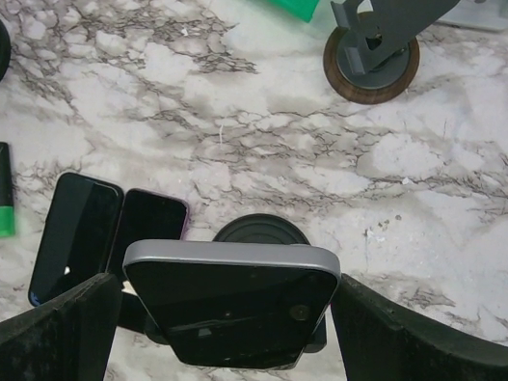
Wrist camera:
### Swinging the camera to the right, is the dark phone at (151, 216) lost from view earlier or later than the middle of the current shot? Answer in JSON.
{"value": "earlier"}

### Is it true that the dark phone is anywhere but the right half of the image? Answer in JSON.
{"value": "yes"}

